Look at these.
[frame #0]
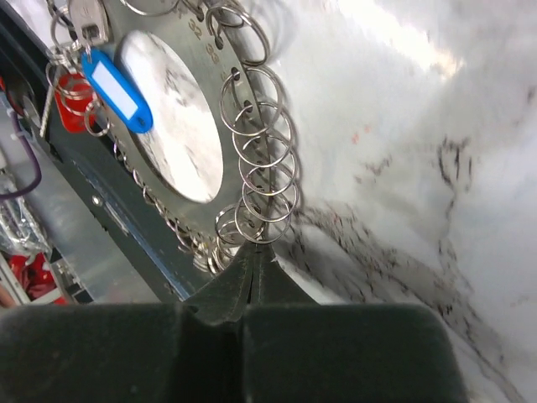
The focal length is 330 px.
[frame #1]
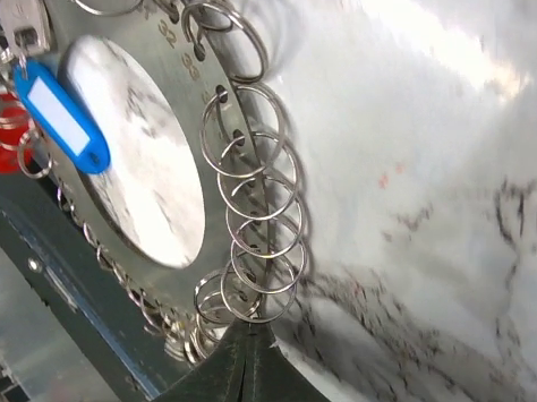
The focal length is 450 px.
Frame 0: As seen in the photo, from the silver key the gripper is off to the right.
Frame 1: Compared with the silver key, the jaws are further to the right in the image.
